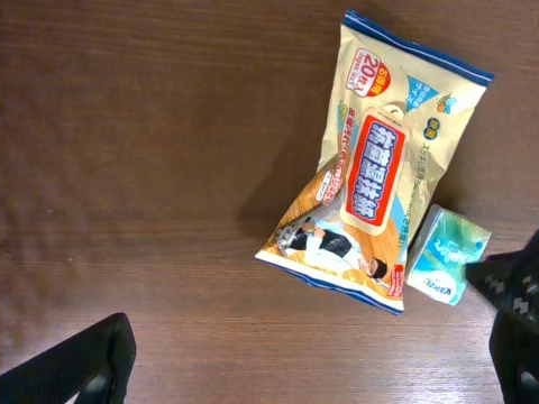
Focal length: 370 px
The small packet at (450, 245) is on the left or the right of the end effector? Going by the photo, right.
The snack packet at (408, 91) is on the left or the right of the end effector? Going by the photo, right.
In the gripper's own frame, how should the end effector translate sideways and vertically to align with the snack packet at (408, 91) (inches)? It's 3.0 in to the right and 0.9 in up.
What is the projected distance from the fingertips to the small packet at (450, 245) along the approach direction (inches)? Approx. 7.9 in.
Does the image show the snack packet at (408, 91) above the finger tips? Yes.
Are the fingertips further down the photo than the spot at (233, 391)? No.
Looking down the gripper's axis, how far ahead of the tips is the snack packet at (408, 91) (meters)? About 0.243 m.
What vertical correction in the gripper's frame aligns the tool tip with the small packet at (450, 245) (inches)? For the arm to point straight at the small packet at (450, 245), its up/down shift in the end effector's frame is 4.0 in down.
